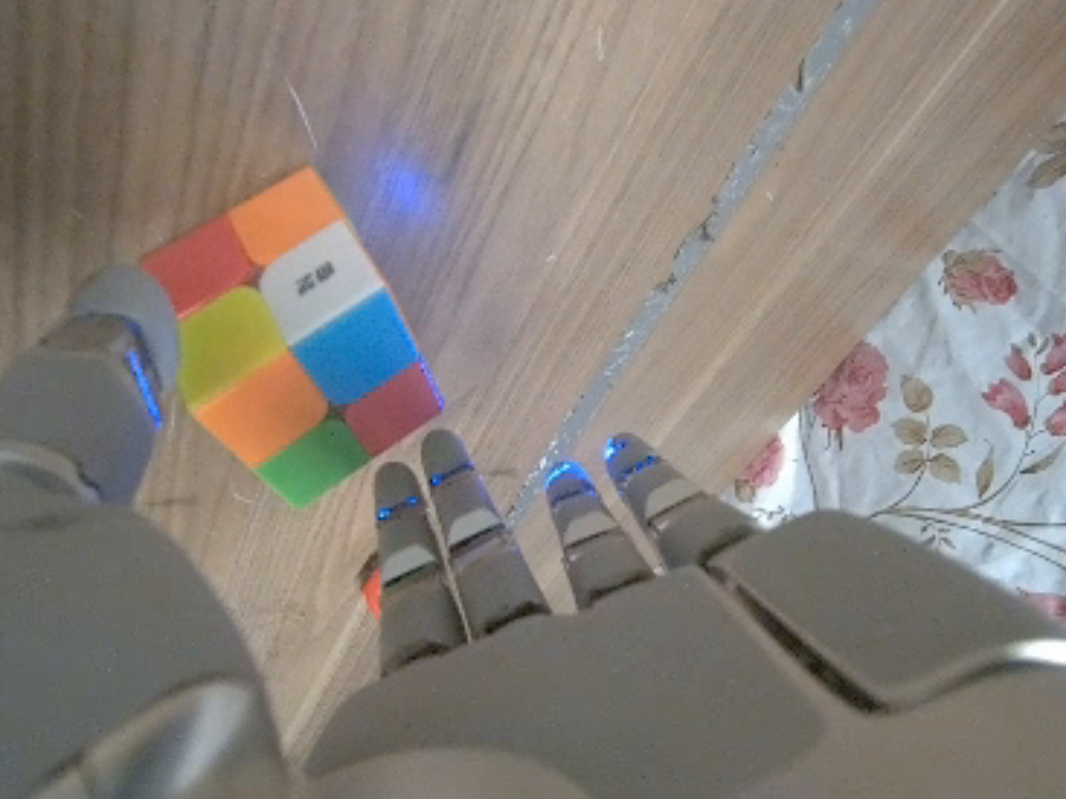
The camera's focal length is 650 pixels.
The physical width of the cube comes out to five centimetres.
